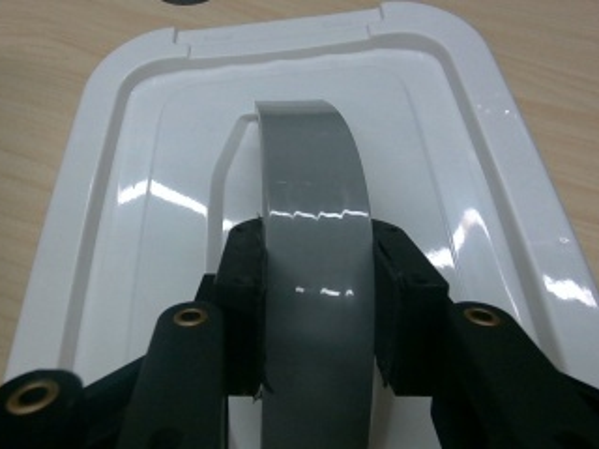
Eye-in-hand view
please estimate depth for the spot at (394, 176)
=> 17.4 centimetres.
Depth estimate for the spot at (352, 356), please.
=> 8.2 centimetres.
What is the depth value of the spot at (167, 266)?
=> 15.9 centimetres.
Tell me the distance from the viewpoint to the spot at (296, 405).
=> 8.2 centimetres.
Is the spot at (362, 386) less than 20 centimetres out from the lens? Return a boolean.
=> True
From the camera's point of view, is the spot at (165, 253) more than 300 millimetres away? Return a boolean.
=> False
